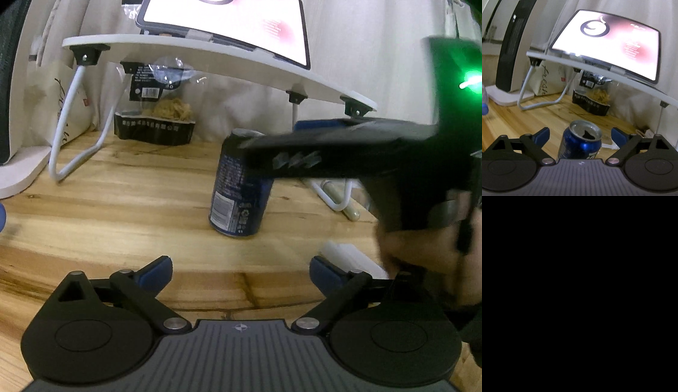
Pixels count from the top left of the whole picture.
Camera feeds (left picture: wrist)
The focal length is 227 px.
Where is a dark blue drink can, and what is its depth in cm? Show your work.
Location: (238, 205)
Edge pixels: (215, 178), (270, 189)
Size in pixels = √((270 − 215)² + (189 − 178)²) = 56 px
Physical size ≈ 6.1 cm
Distance = focal length × physical size ÷ size in pixels = 227 × 6.1 ÷ 56 = 24.7 cm
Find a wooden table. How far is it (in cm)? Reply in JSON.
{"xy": [120, 196], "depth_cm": 27.4}
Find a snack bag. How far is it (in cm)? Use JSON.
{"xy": [156, 120], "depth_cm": 51.2}
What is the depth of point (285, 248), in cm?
25.8
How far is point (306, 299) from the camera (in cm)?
18.8
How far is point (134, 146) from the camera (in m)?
0.481
